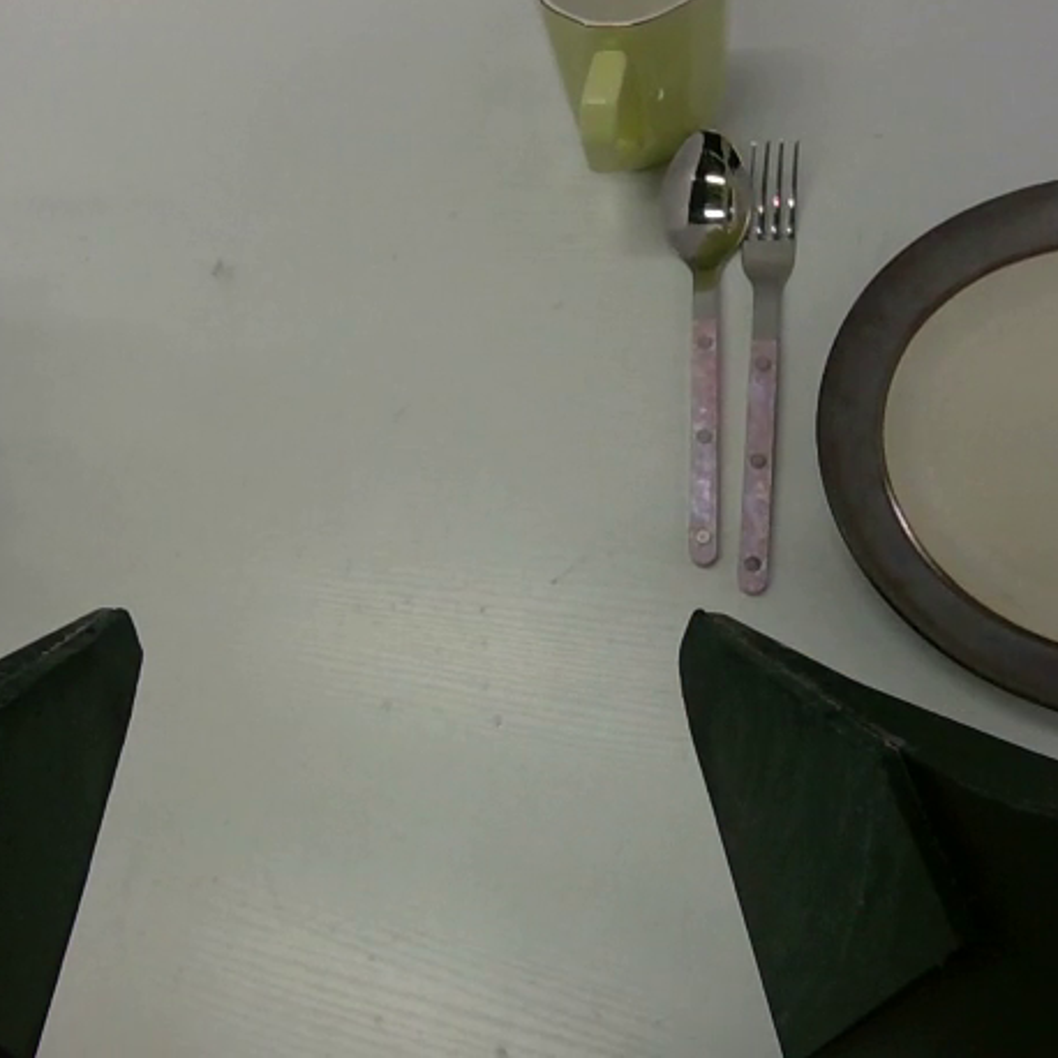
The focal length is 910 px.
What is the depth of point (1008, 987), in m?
0.067
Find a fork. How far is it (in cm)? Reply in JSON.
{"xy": [768, 255], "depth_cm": 42.7}
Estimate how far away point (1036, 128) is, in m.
0.411
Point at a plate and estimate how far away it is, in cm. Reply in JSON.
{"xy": [982, 412], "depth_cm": 37.9}
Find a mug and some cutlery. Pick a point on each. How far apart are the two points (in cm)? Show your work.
Mug: pixel (634, 17), depth ≈ 36.9 cm
Cutlery: pixel (705, 185), depth ≈ 42.7 cm
Offset across the image ≈ 6.9 cm
Depth offset = 42.7 - 36.9 = 5.8 cm
Total distance = √(offset across the image² + depth offset²) = √(6.9² + 5.8²) = 9.0 cm
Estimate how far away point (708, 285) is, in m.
0.432
